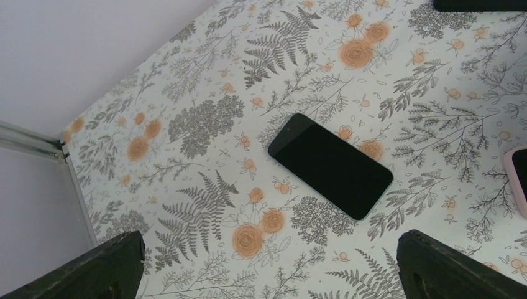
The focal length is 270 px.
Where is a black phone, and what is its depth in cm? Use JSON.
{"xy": [345, 175], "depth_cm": 32.0}
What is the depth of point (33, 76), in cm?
42.1
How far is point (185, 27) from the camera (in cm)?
48.8
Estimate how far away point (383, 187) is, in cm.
30.4
